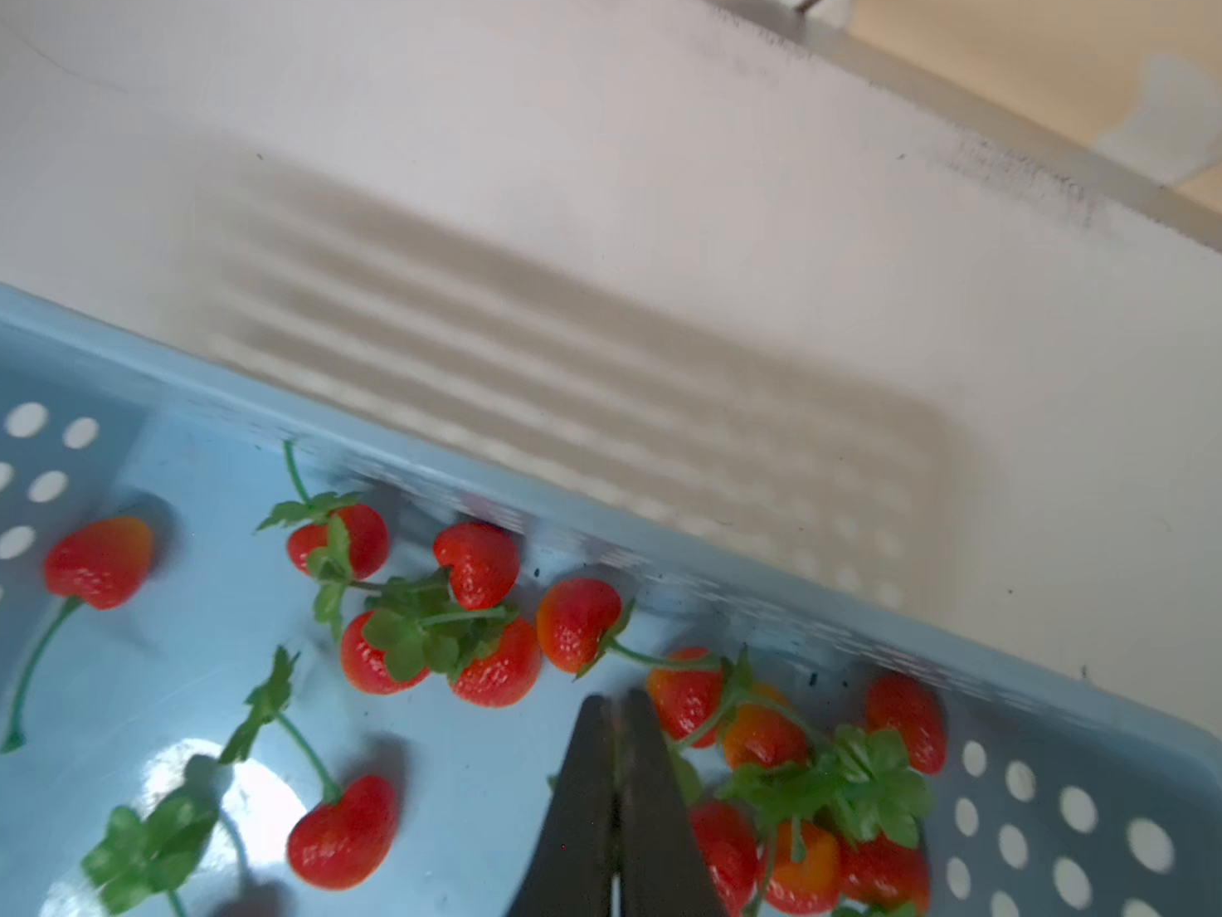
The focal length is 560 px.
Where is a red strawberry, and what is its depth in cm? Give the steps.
Pixel: (474, 548)
Edge pixels: (462, 524), (500, 601)
Apparent span = √((500 − 462)² + (601 − 524)²) = 86 px
Physical span ≈ 2.4 cm
Distance = focal length × physical span ÷ apparent span = 560 × 2.4 ÷ 86 = 15.6 cm
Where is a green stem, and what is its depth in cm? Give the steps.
Pixel: (330, 787)
Edge pixels: (291, 721), (336, 802)
Apparent span = √((336 − 291)² + (802 − 721)²) = 93 px
Physical span ≈ 2.5 cm
Distance = focal length × physical span ÷ apparent span = 560 × 2.5 ÷ 93 = 15.1 cm
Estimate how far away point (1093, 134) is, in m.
0.28
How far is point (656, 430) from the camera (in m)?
0.20
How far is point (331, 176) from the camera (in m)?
0.20
